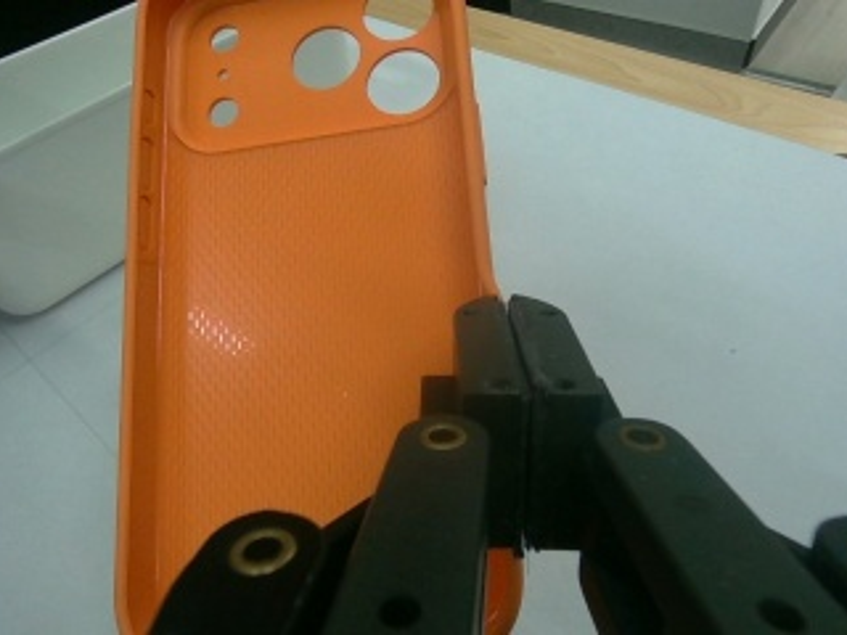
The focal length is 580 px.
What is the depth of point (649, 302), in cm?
29.4
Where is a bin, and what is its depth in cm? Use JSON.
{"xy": [11, 199], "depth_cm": 27.9}
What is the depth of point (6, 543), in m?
0.24
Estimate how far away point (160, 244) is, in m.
0.16
